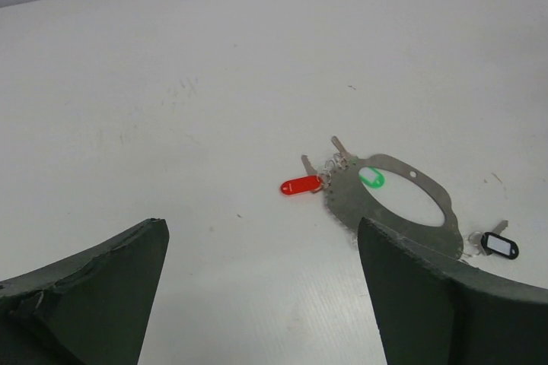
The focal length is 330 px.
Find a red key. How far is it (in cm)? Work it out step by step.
Location: (305, 184)
Endpoints: (280, 188), (320, 181)
Apparent size = sqrt((320 - 280)^2 + (188 - 181)^2) = 41 px
Actual size ≈ 5.0 cm
Depth = focal length * actual size / apparent size = 330 * 5.0 / 41 = 40.2 cm
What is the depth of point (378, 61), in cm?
47.1
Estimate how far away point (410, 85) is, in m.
0.45
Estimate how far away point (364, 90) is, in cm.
45.3
